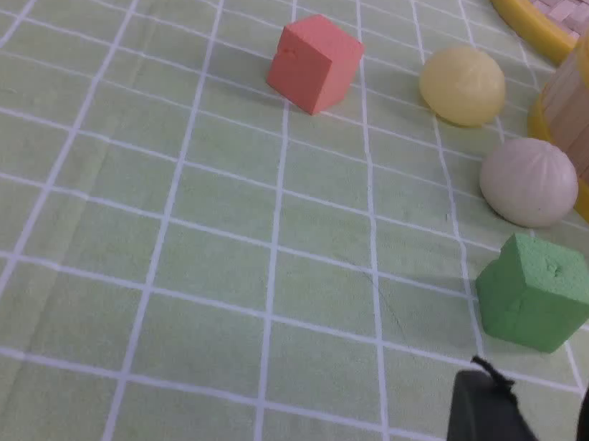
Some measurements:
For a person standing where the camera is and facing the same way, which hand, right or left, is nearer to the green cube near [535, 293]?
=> Right.
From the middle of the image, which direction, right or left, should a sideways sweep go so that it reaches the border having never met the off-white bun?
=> Left.
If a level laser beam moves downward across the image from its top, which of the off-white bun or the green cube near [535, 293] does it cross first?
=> The off-white bun.
